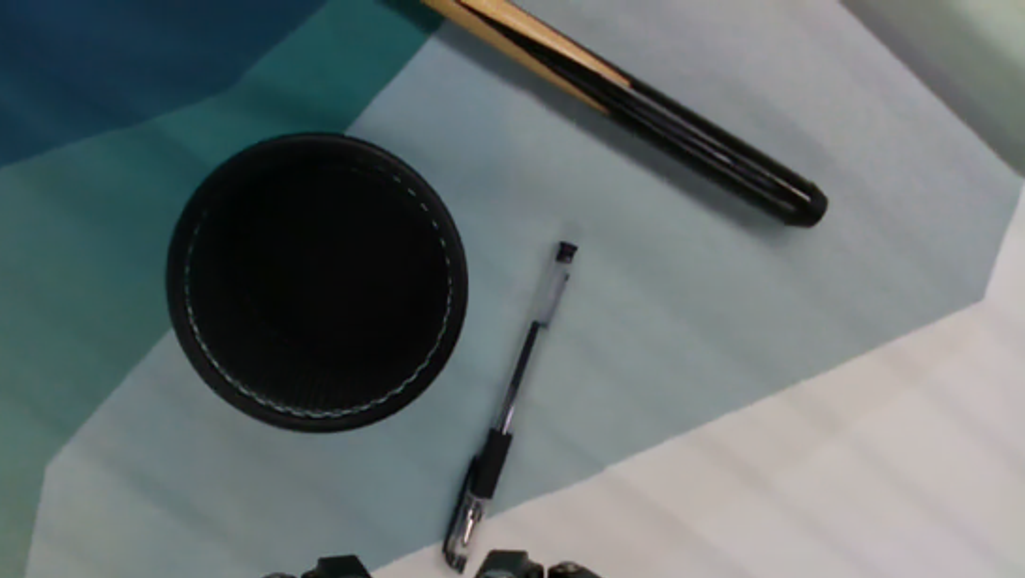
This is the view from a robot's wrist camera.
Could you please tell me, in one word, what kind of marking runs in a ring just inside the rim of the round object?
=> Stitching
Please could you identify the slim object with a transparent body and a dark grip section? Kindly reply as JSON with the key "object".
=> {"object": "pen"}
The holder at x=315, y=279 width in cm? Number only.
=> 9.1
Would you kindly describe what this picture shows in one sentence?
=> Seen from above, a round black container, a clear and black pen, and a long tan and black object lie on a cloth patterned in blue, green, grey and white, with the dark tips of a gripper at the bottom edge.
